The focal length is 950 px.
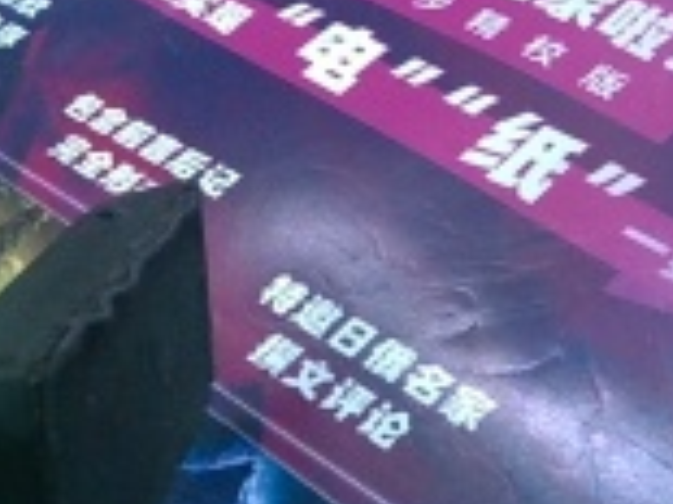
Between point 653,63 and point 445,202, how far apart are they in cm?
3.5

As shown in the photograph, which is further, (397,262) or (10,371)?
(397,262)

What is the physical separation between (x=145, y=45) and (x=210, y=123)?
0.020 m

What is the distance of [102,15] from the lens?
14.8 cm

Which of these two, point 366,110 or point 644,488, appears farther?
point 366,110

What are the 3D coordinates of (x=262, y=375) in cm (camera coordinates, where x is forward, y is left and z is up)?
(11.2, 0.8, -1.4)

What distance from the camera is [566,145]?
0.118 metres

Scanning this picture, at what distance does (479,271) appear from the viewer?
0.113 metres

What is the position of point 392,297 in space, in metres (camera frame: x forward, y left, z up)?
(0.113, -0.007, -0.005)

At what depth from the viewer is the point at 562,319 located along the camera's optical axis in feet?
0.352

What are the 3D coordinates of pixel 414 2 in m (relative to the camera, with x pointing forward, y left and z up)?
(0.136, -0.012, 0.037)

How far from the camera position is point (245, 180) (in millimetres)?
127

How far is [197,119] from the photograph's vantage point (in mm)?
134

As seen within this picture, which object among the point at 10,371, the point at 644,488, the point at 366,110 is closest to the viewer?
the point at 10,371

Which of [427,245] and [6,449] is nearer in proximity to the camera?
[6,449]

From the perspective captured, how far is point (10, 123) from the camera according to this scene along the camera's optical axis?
0.141 m

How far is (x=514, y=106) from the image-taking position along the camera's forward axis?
0.123 meters

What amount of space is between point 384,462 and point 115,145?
6.0 cm

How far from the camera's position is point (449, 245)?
0.378 ft

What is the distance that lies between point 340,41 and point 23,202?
0.158 ft

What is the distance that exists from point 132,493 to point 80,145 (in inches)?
2.85

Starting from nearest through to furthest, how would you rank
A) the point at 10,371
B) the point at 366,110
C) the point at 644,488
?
the point at 10,371, the point at 644,488, the point at 366,110
